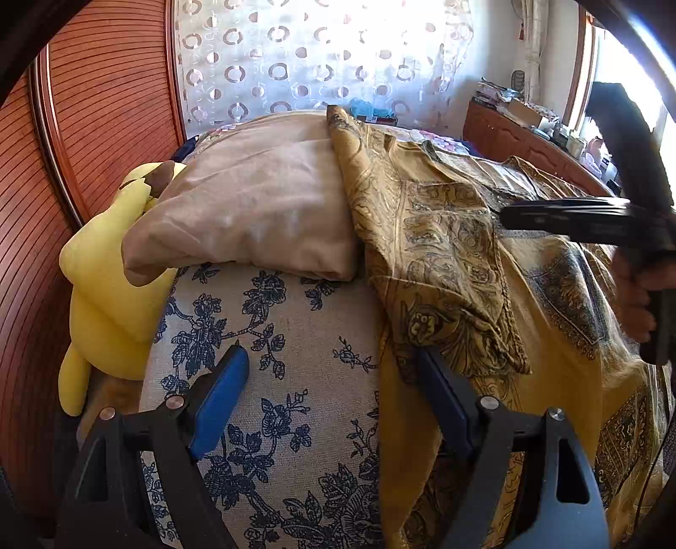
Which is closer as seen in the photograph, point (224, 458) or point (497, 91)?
point (224, 458)

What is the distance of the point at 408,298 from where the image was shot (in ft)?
0.414

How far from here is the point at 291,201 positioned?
13.6 centimetres

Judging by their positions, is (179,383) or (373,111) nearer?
(179,383)

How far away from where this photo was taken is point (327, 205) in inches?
5.47

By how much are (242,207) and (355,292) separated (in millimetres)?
79

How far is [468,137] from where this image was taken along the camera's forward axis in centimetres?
180.8

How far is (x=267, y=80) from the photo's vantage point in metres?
1.425

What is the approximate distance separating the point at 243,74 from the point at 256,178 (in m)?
1.981

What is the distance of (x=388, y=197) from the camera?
0.567 feet

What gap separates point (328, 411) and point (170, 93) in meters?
1.221

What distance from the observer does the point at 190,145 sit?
2.957ft

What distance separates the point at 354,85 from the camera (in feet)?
5.050

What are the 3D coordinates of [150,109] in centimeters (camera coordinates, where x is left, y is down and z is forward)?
(64.6, -62.5, 59.8)

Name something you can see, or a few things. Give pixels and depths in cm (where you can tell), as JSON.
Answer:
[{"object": "yellow plush toy", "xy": [109, 288], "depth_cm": 21.2}, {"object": "blue-flowered sheet", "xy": [274, 338], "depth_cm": 12.9}, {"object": "wooden wardrobe", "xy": [97, 106]}, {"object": "golden-brown patterned shirt", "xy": [456, 253], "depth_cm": 16.3}, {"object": "beige pillow", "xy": [253, 219], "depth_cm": 13.1}]

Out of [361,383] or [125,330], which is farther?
[125,330]

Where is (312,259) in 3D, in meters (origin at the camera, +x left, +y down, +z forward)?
(0.010, -0.014, 0.139)
